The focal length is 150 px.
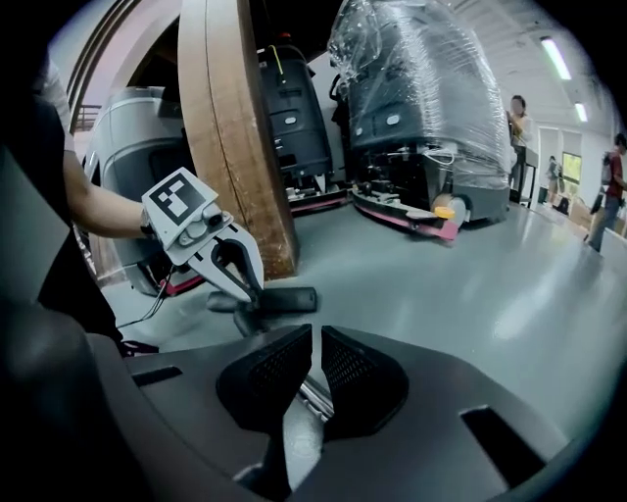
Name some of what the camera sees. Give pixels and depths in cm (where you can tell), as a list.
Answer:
- nozzle (284, 299): 27.8 cm
- tube (309, 397)

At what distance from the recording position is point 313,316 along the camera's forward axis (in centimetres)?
26.4

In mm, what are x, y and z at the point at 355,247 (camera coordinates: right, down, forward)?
(127, -16, 452)

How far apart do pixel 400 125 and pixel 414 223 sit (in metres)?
0.335

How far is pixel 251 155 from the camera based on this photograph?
0.229 meters

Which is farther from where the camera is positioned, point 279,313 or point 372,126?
point 372,126

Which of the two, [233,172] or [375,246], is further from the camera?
[375,246]

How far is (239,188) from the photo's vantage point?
0.256m

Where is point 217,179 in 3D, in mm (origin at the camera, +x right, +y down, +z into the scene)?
(-189, -143, 242)

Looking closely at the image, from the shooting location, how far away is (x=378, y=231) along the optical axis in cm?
52.4

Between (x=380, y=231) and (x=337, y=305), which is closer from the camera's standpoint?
(x=337, y=305)

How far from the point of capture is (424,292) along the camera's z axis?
0.256m

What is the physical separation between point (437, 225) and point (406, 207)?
12.1cm

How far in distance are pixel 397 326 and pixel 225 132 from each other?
0.454 metres

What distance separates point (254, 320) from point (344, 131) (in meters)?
1.469

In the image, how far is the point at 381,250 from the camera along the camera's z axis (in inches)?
16.29

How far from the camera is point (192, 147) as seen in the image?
0.203 m

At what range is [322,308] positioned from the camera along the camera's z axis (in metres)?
0.276
